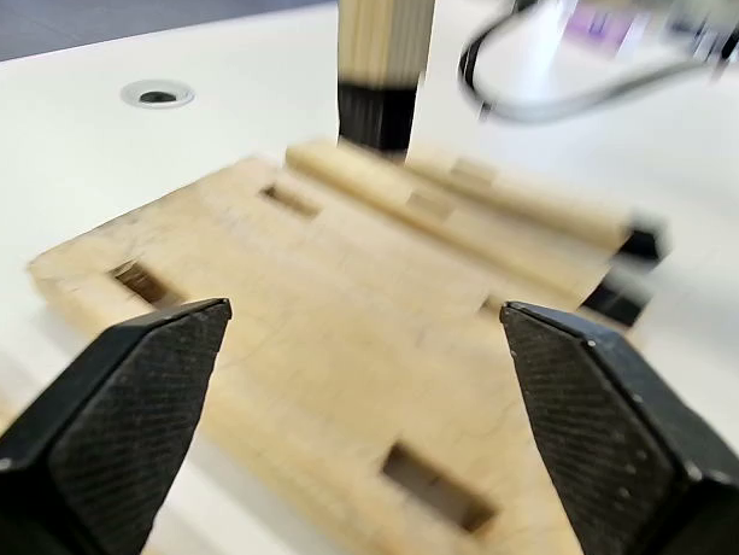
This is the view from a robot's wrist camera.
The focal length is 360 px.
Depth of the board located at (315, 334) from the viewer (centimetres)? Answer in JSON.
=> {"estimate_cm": 15.3}
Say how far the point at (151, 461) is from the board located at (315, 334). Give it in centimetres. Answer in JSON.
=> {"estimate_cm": 9.0}
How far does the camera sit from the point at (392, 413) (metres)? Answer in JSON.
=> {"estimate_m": 0.130}
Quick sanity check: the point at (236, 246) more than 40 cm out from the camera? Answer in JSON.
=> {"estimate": false}
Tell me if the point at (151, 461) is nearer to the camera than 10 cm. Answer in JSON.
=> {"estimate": true}
